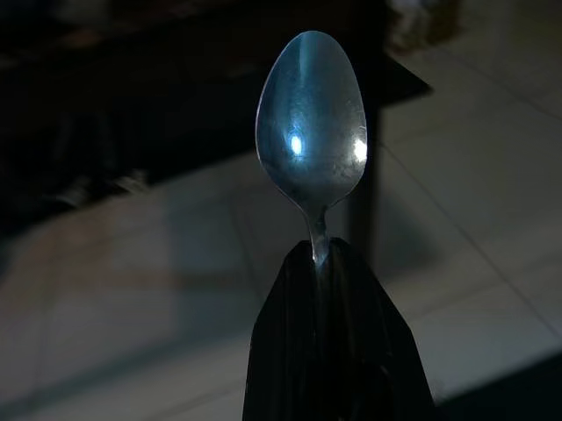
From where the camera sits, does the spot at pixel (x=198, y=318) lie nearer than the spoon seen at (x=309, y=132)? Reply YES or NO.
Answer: NO
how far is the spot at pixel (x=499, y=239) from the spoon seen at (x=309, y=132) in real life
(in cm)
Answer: 90.7 cm or so.
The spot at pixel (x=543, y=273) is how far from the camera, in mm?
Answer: Maybe 796 mm.
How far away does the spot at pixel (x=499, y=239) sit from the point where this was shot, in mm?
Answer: Approximately 856 mm.
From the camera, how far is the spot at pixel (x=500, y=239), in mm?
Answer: 854 mm from the camera.
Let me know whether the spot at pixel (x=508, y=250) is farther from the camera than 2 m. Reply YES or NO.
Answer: NO
